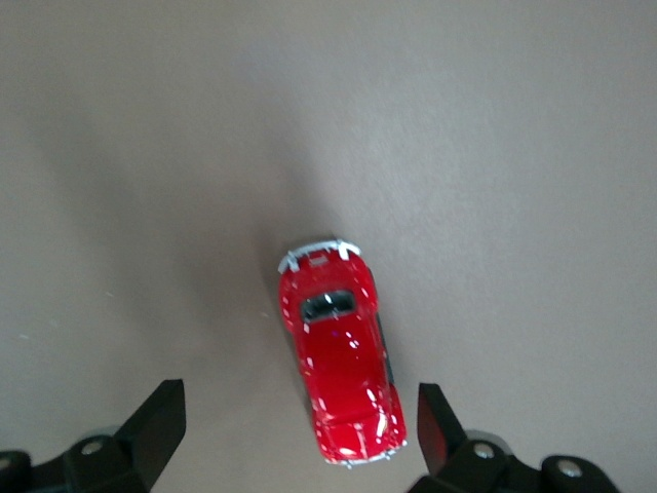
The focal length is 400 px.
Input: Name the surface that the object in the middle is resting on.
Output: a plain grey surface
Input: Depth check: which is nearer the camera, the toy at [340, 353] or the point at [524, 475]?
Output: The point at [524, 475] is closer to the camera.
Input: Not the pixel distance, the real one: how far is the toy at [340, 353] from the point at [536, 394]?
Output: Approximately 0.121 m.
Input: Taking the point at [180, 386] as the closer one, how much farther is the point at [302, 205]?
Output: Just about 0.052 m.
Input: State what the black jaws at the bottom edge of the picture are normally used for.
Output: gripping and holding objects
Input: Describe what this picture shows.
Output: A shiny red toy car with silver bumpers sits on a plain grey surface, seen from above, with two black gripper jaws at the bottom of the view.
